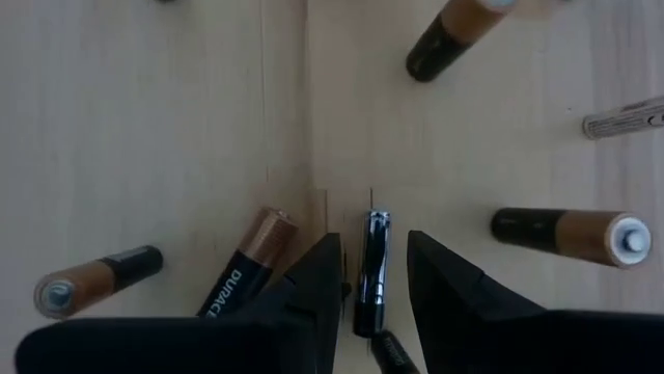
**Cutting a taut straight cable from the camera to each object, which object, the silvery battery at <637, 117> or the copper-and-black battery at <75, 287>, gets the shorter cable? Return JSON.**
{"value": "the copper-and-black battery"}

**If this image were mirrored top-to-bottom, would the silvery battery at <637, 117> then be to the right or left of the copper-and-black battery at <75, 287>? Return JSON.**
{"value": "right"}

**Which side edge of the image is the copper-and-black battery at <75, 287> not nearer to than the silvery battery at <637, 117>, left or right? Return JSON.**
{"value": "right"}

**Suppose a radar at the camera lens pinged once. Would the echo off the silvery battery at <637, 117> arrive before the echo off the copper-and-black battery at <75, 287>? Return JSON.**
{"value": "no"}

